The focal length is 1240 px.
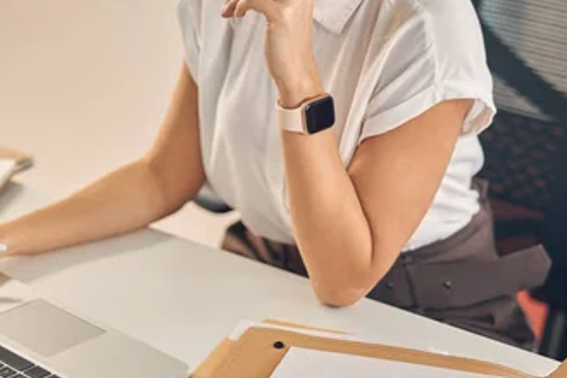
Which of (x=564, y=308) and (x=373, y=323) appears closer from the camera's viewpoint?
(x=373, y=323)

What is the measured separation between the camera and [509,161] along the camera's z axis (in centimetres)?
176

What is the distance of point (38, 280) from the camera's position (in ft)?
4.58

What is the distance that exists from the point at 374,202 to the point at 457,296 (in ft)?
0.74

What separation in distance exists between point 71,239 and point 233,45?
0.32 metres

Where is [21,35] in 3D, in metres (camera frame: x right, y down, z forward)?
(-0.58, -0.34, 2.76)

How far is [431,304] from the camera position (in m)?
1.52

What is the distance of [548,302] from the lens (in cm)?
174

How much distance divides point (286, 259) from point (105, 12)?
50.8 inches

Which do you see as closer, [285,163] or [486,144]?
[285,163]

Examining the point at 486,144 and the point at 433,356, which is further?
the point at 486,144

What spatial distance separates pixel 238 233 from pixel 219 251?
0.59 feet

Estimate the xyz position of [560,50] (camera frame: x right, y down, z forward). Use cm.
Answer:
(38, -19, 171)

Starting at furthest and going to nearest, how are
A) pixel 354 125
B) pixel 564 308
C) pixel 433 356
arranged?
1. pixel 564 308
2. pixel 354 125
3. pixel 433 356

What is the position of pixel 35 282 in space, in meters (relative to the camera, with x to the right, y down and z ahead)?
(-0.28, 0.10, 1.39)

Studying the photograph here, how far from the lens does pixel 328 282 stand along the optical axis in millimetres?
1316

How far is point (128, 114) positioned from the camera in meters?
2.82

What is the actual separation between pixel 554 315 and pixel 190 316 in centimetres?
64

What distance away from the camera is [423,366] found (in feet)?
3.82

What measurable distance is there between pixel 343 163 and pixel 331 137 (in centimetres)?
12

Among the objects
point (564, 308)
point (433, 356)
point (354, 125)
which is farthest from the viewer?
point (564, 308)

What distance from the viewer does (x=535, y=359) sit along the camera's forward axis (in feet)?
4.02

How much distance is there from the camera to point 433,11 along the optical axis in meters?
1.44
